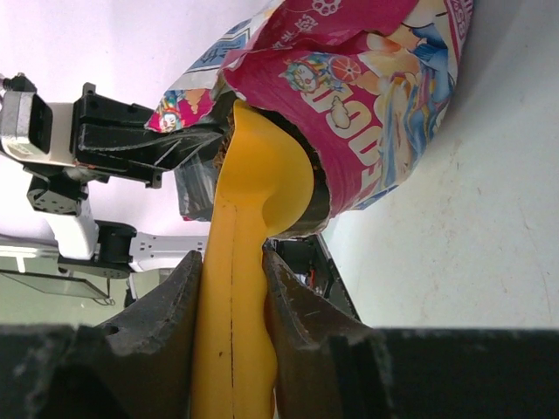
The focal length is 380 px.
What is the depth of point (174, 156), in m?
0.379
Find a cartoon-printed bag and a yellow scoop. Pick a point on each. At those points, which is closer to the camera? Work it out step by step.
Cartoon-printed bag: pixel (341, 63), depth ~ 25.0 cm
Yellow scoop: pixel (265, 178), depth ~ 16.5 cm
Depths: 16.5 < 25.0
Answer: yellow scoop
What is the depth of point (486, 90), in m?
0.321
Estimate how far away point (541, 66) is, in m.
0.270
